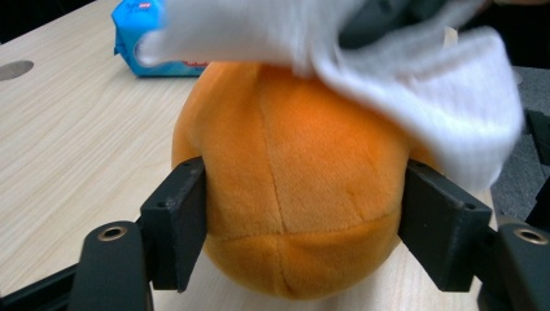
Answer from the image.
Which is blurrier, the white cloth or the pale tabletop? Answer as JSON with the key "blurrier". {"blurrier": "white cloth"}
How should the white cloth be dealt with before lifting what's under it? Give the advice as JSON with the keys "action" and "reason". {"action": "move the cloth aside gently before lifting", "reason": "it hangs over the top and could snag or block the view"}
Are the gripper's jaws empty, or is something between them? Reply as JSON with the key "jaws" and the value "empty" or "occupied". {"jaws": "occupied"}
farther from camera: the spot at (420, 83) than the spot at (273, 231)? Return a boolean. true
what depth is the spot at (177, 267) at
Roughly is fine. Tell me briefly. Depth: 7 centimeters.
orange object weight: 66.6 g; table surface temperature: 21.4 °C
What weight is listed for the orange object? 66.6 g
